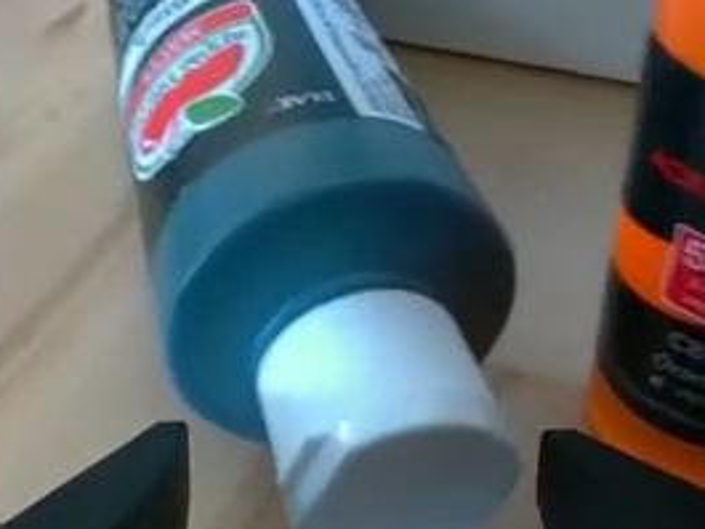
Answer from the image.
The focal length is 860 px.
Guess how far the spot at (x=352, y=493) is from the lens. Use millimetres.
Somewhere near 90 millimetres.
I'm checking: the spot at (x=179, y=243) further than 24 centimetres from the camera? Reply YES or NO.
NO.
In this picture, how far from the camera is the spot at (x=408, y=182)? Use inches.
4.1 inches from the camera.
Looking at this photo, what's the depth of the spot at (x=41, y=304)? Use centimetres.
Close to 15.9 centimetres.
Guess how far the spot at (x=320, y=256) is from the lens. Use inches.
About 4.0 inches.
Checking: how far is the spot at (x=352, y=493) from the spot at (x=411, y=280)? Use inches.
Just about 1.1 inches.
